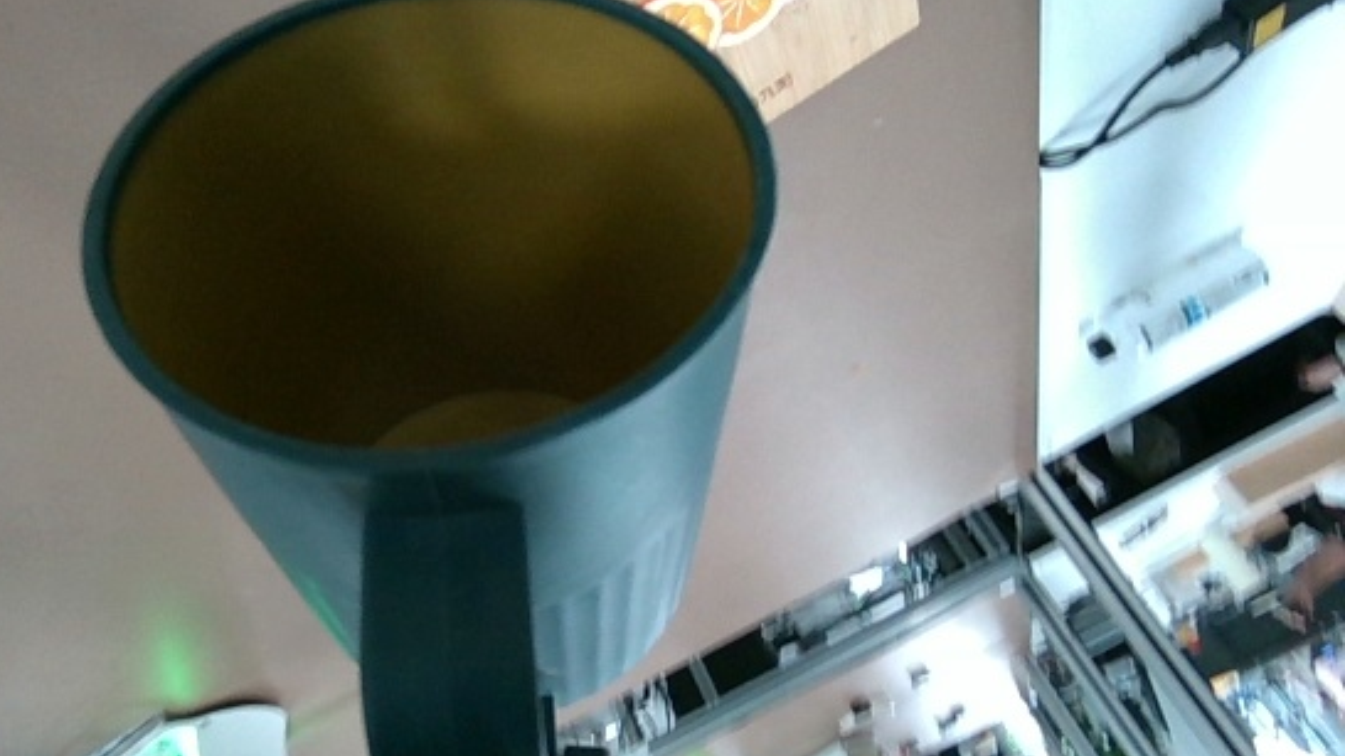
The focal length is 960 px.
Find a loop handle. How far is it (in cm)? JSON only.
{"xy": [452, 646], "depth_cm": 9.9}
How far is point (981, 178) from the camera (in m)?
0.770
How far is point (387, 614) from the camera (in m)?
0.100
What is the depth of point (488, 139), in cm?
14.5
